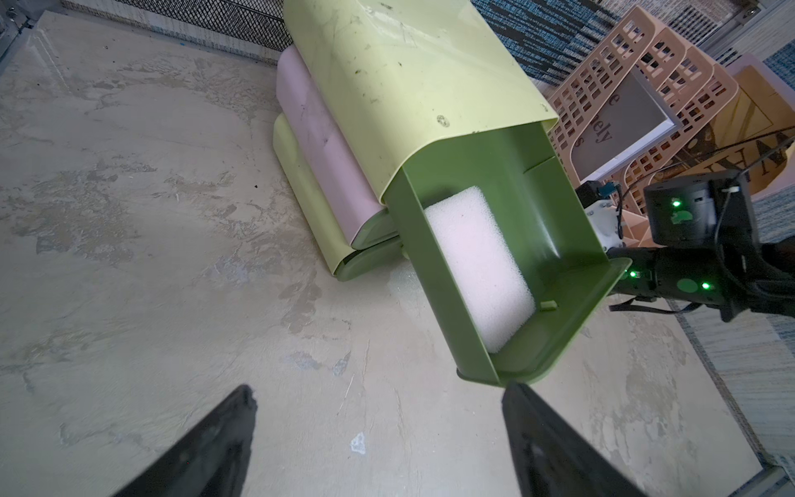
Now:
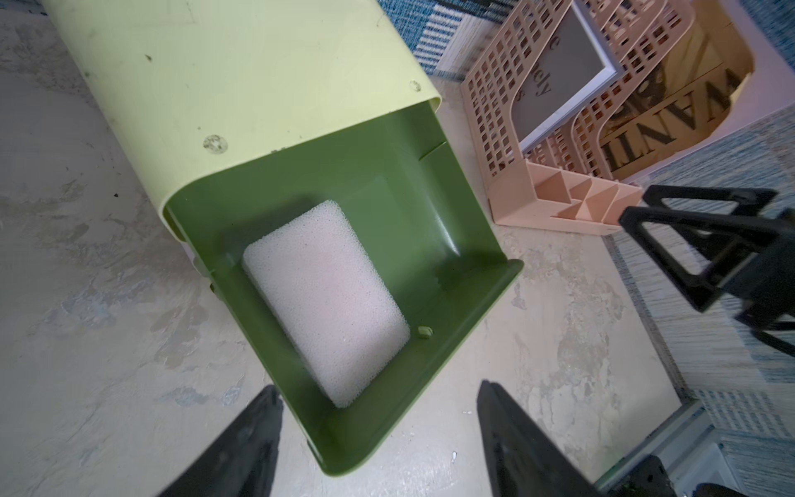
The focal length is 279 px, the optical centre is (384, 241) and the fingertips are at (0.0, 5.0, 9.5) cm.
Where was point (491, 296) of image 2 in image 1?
[600, 289]
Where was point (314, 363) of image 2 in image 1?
[471, 310]
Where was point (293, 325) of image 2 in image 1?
[458, 275]
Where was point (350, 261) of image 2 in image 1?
[491, 236]
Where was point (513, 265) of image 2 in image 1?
[615, 264]
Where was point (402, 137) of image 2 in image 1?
[511, 153]
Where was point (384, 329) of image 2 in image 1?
[517, 297]
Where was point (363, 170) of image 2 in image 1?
[484, 175]
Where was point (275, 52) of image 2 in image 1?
[462, 72]
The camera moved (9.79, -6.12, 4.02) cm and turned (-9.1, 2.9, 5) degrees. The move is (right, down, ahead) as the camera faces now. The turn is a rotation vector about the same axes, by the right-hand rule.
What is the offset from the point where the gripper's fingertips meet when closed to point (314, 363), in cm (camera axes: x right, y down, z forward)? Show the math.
In image 1: (471, 310)
Lens distortion: small
Corrected for the turn = (471, 310) rotated by (9.1, -2.9, -5) degrees = (457, 257)
Shift in x = 457 − 314 = 143 px
Pixels from centre = 457 − 384 = 73 px
Depth = (focal length × move right − pixels from centre × move ahead) ÷ shift = (279 × 9.79 − 73 × 4.02) ÷ 143 = (2731.41 − 293.46) ÷ 143 = 2437.95 ÷ 143 = 17.0 cm
Right of the camera ≈ -4.3 cm
Down from the camera ≈ 7.0 cm
Offset = (right, down, depth) − fingertips = (-4.3, 7.0, 17.0) − (0.0, 5.0, 9.5) = (-4.3, 2.0, 7.5) cm
Would closing now pinch that exact spot? no
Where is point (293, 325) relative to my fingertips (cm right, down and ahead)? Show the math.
In image 1: (458, 275)
Lens distortion: small
Corrected for the turn = (458, 275) rotated by (9.1, -2.9, -5) degrees = (443, 225)
Shift in x = 443 − 293 = 150 px
Pixels from centre = 443 − 384 = 59 px
Depth = (focal length × move right − pixels from centre × move ahead) ÷ shift = (279 × 9.79 − 59 × 4.02) ÷ 150 = (2731.41 − 237.18) ÷ 150 = 2494.23 ÷ 150 = 16.6 cm
Right of the camera ≈ -5.4 cm
Down from the camera ≈ 4.7 cm
Offset = (right, down, depth) − fingertips = (-5.4, 4.7, 16.6) − (0.0, 5.0, 9.5) = (-5.4, -0.3, 7.1) cm
Would closing now pinch that exact spot? no
